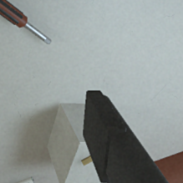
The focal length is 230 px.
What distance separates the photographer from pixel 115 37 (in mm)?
355

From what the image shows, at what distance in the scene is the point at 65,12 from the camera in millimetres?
295

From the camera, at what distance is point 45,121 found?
15.70 inches

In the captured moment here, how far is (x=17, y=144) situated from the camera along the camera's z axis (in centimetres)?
40.4
